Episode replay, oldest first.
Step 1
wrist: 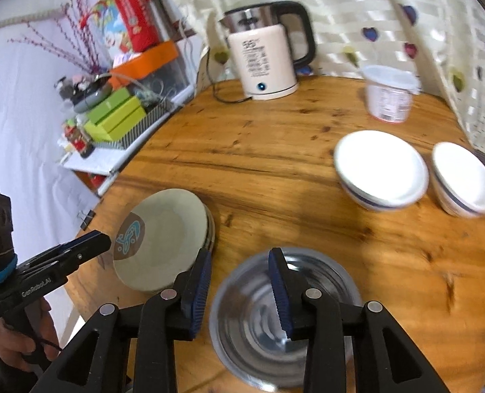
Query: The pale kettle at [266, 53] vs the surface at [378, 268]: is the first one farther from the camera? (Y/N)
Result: Y
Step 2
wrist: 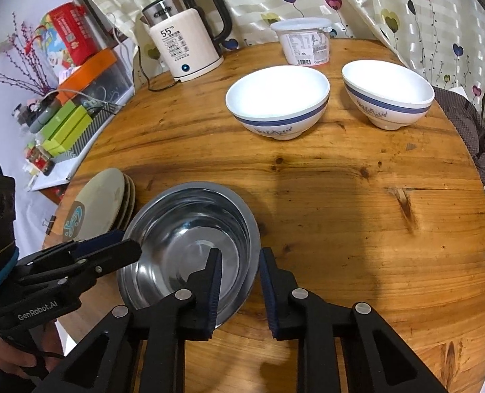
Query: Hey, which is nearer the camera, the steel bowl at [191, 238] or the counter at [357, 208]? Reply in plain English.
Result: Pretty sure it's the counter.
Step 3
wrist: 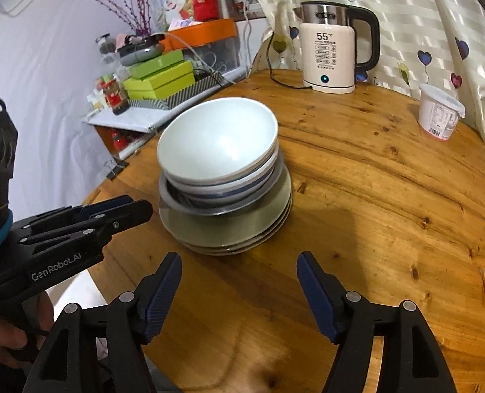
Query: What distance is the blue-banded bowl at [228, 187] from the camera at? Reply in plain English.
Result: Looks like 15.7 cm.
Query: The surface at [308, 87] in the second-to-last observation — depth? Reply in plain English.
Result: About 20.3 cm from the camera.
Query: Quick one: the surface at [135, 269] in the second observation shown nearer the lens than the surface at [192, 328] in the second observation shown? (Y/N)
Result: N
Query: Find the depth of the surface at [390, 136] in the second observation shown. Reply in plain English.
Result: 19.1 cm or so.
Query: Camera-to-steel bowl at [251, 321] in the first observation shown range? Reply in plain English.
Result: Its depth is about 17.8 cm.
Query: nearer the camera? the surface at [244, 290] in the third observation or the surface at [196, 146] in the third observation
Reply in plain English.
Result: The surface at [244, 290] in the third observation is closer.
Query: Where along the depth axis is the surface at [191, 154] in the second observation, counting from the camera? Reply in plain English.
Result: The surface at [191, 154] in the second observation sits about 27.3 cm away.
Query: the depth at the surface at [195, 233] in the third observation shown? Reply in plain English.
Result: Its depth is about 19.4 cm.
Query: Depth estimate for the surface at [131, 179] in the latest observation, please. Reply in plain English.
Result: 33.2 cm or so.
